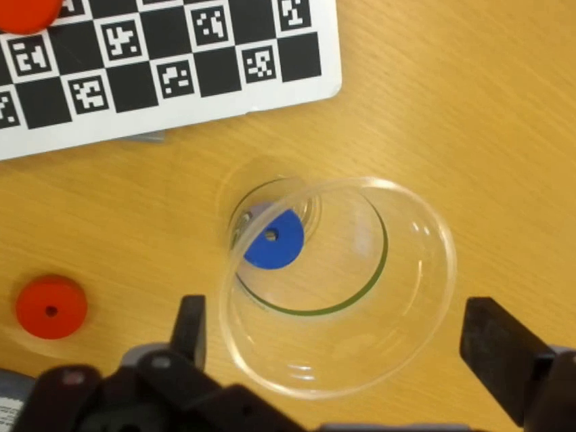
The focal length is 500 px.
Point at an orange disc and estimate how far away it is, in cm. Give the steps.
Location: (53, 300)
Edges: (15, 307), (87, 307)
Apparent size = 87 - 15 = 72 px
Physical size ~ 3.7 cm
Distance from the camera = focal length * physical size / apparent size = 500 * 3.7 / 72 = 25.7 cm
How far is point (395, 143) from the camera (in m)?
0.283
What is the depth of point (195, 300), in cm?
15.0
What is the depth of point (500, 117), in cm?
28.8
